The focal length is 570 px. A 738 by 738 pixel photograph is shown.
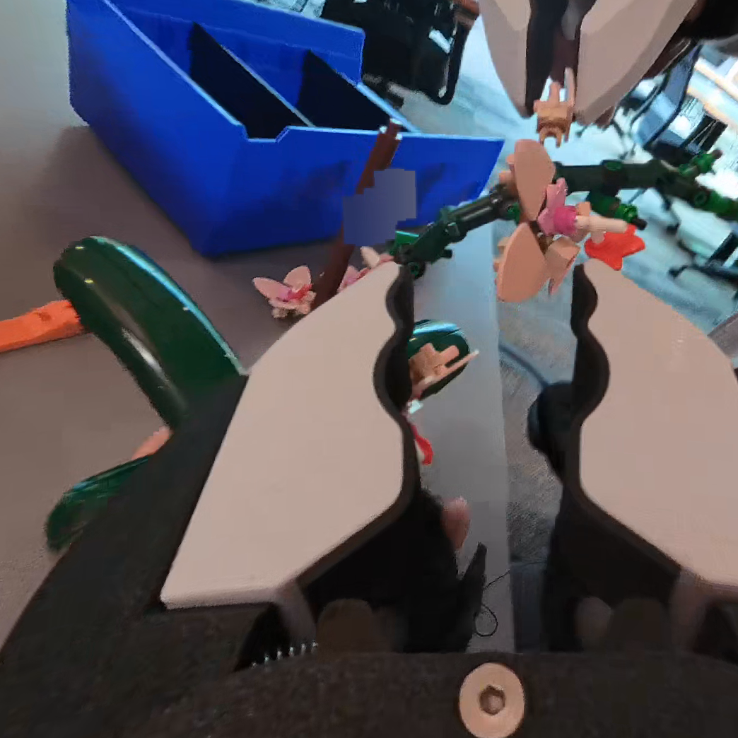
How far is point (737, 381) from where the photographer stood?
80mm

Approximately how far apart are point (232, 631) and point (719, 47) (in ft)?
1.173

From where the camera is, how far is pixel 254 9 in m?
0.494

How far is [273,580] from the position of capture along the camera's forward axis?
0.231 feet

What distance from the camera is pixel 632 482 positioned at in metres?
0.070

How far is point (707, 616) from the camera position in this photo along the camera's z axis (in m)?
0.059

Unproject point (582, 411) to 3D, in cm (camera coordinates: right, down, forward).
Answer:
(4.0, 0.7, 9.9)

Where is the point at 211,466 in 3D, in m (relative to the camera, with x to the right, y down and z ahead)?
(-0.019, 0.012, 0.086)

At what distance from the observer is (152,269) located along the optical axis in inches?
8.84

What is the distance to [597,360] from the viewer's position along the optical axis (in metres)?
0.090

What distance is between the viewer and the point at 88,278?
0.689 ft

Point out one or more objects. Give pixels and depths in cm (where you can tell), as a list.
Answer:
- pale pink flower (530,223): 12.8 cm
- blue divided bin (254,128)
